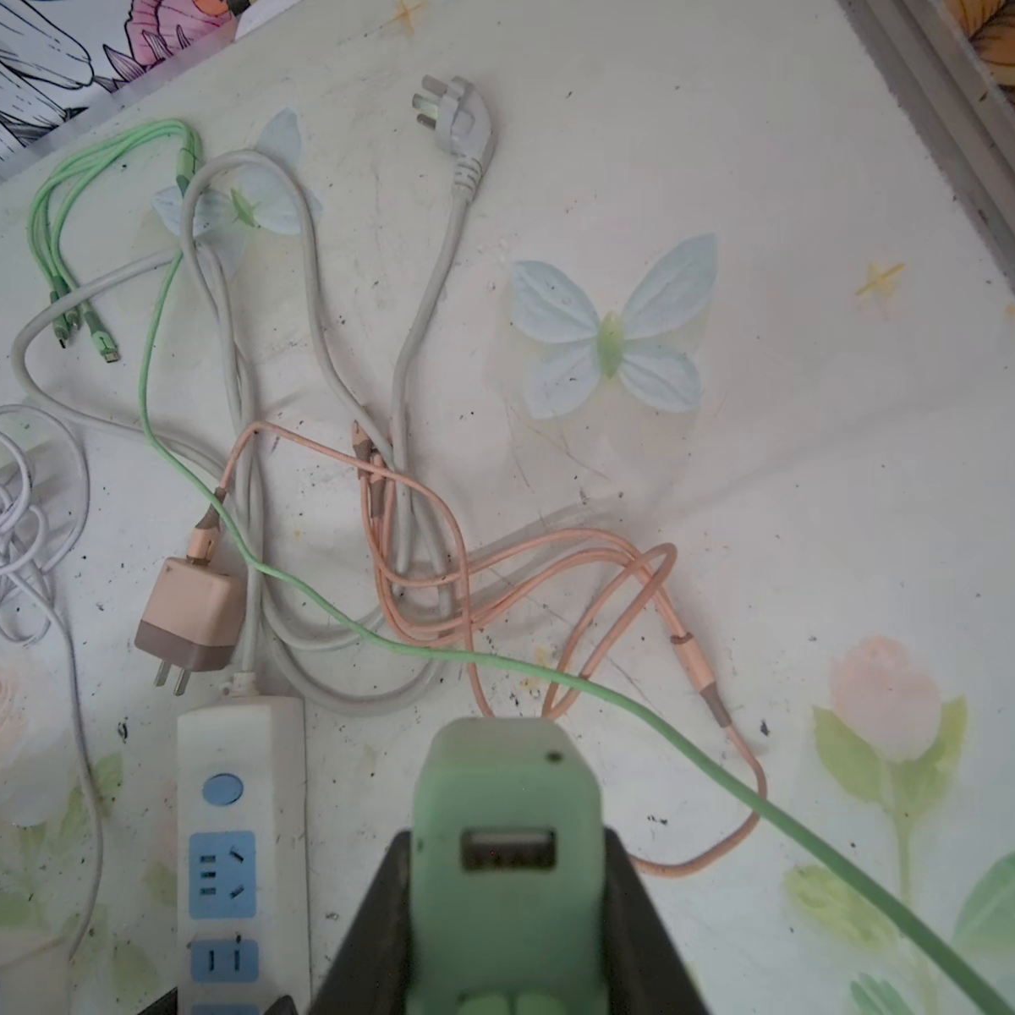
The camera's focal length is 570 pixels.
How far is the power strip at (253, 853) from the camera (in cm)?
25.4
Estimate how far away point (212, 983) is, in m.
0.249
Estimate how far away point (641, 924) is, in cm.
7.1
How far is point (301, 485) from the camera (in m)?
0.309
